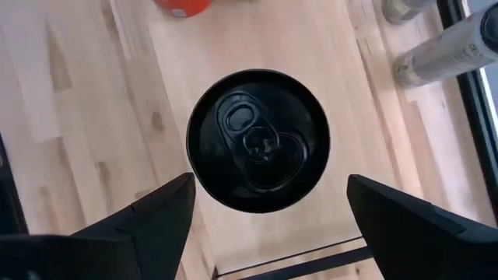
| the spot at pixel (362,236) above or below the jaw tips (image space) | Below. |
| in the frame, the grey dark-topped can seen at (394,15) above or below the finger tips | Above. |
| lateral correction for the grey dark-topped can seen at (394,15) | Right. |
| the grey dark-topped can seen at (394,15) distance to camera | 37.4 centimeters. |
